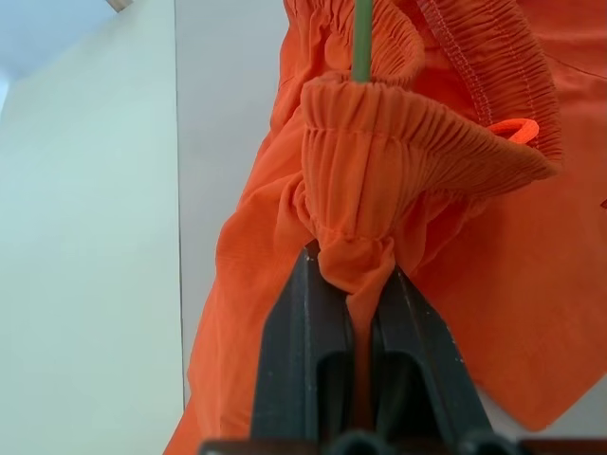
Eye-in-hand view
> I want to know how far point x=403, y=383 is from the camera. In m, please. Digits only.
0.062
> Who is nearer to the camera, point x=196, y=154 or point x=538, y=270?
point x=538, y=270
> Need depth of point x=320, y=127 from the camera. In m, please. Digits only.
0.067
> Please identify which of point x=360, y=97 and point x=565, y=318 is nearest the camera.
point x=360, y=97
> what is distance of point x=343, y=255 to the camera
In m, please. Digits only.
0.067
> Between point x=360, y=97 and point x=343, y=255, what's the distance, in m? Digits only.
0.027
